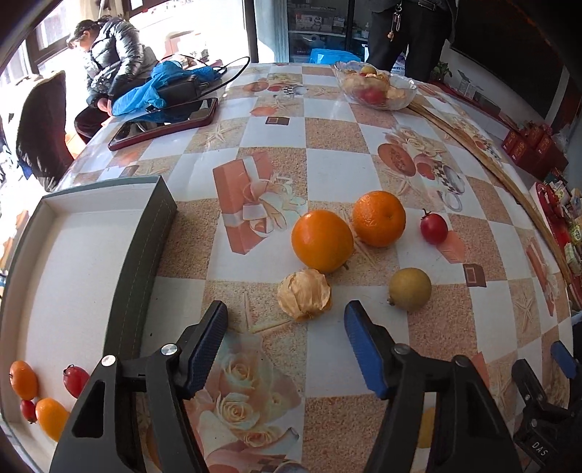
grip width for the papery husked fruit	0.027 metres
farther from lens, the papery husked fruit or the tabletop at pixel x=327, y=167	the tabletop
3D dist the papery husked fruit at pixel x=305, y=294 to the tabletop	0.121 metres
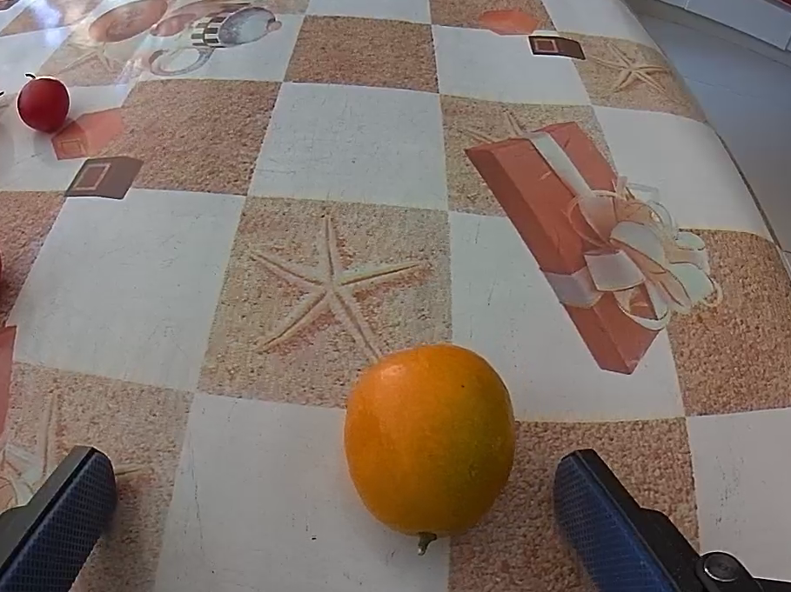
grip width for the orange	0.033 metres
